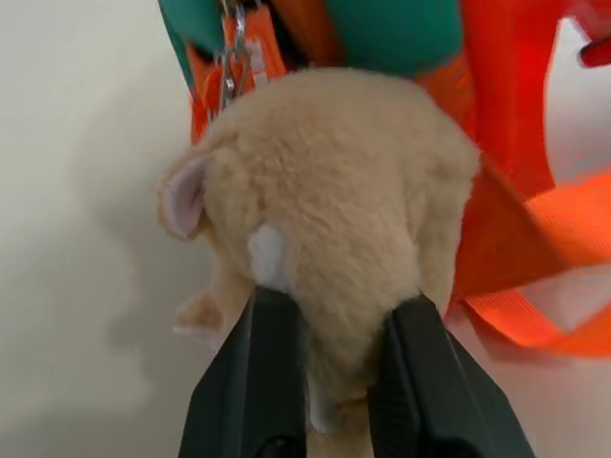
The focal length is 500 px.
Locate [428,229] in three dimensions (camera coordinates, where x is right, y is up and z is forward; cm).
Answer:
(2.4, 0.0, 9.5)

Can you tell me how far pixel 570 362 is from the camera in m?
0.17

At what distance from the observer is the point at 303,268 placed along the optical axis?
0.08 meters

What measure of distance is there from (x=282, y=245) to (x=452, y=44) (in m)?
0.06

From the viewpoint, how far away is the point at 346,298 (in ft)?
0.25

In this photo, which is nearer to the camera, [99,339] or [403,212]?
[403,212]

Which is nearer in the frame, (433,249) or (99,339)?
(433,249)

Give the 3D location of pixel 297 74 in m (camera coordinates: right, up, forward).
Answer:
(-0.002, 0.031, 0.101)

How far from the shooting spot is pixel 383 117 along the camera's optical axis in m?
0.09

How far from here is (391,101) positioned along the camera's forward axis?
0.10 meters

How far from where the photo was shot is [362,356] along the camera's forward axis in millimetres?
77

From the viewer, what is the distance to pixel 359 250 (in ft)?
0.26

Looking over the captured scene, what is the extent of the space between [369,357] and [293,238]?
23mm

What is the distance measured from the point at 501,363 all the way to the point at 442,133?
105 mm

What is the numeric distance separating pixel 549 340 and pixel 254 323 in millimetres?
137

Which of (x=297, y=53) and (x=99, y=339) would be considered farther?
(x=99, y=339)

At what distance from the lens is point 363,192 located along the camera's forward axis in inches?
3.32

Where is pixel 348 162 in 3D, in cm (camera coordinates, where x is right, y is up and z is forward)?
(0.7, 1.2, 8.6)

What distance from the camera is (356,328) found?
77 millimetres

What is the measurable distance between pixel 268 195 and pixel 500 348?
12.6 centimetres
